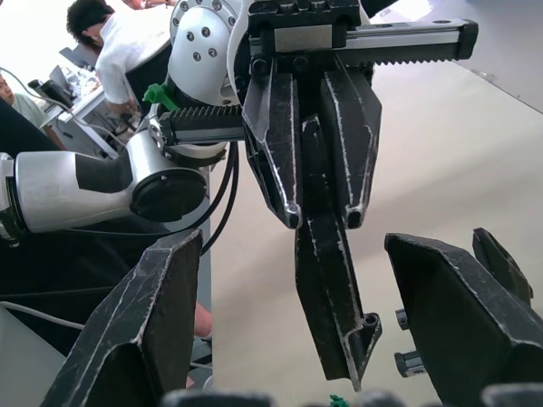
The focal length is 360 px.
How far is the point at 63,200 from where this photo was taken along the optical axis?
0.28 meters

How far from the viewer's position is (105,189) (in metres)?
0.29

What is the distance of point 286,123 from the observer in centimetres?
9.0

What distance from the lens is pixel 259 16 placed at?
107 mm

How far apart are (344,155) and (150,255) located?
5.2 centimetres

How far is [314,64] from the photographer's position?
0.364 ft

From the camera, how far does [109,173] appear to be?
0.30 m

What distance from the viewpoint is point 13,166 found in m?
0.27

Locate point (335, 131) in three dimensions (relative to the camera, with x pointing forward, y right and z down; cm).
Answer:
(9.1, 1.7, -1.8)

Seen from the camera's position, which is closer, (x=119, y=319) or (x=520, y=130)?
(x=119, y=319)

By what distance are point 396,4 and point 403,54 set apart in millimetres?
692

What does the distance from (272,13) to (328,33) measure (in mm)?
18

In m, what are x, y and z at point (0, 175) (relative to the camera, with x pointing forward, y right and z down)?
(0.265, -0.203, -0.021)

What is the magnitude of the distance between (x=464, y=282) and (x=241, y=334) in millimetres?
316

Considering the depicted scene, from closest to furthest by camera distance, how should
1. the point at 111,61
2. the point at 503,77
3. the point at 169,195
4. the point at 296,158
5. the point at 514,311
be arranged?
1. the point at 514,311
2. the point at 296,158
3. the point at 169,195
4. the point at 503,77
5. the point at 111,61

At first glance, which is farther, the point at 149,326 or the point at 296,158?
the point at 296,158

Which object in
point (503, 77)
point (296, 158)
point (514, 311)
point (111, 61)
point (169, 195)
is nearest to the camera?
point (514, 311)

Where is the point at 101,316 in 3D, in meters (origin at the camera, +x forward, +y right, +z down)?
(0.063, -0.030, 0.020)

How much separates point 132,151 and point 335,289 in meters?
0.24

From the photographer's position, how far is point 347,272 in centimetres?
9.2

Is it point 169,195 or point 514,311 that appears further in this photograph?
point 169,195

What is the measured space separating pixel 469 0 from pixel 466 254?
25.36 inches

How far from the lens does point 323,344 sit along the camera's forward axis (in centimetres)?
9.8
